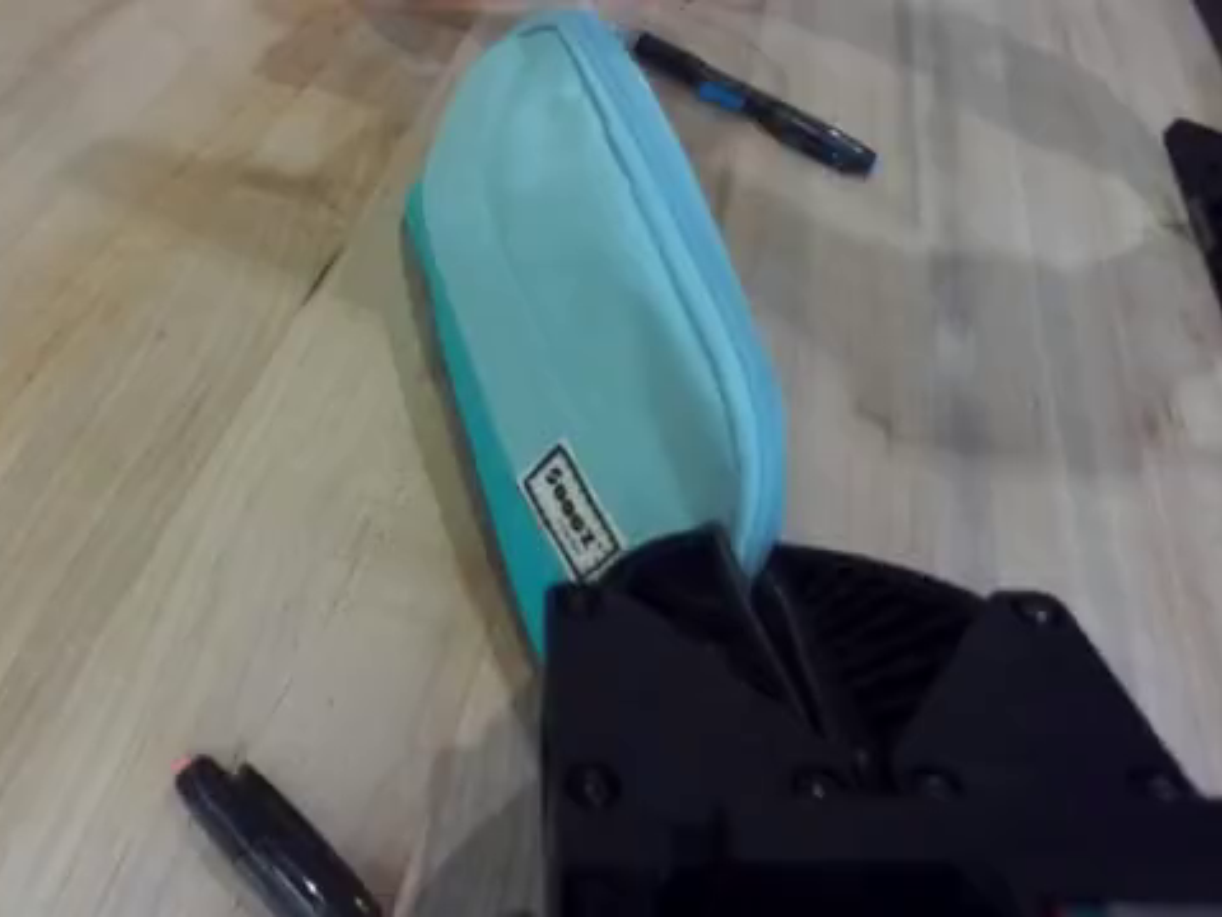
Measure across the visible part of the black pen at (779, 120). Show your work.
Physical size ≈ 13.0 cm
Endpoints: (632, 45), (872, 167)
Size in pixels = √((872 − 632)² + (167 − 45)²) = 269 px
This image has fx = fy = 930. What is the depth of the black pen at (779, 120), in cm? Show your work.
Distance = focal length × physical size ÷ size in pixels = 930 × 13.0 ÷ 269 = 44.9 cm
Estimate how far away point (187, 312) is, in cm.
30.1
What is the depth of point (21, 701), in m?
0.221
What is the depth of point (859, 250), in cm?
40.3
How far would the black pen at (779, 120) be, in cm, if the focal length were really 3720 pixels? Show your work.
Distance = focal length × physical size ÷ size in pixels = 3720 × 13.0 ÷ 269 = 179.8 cm
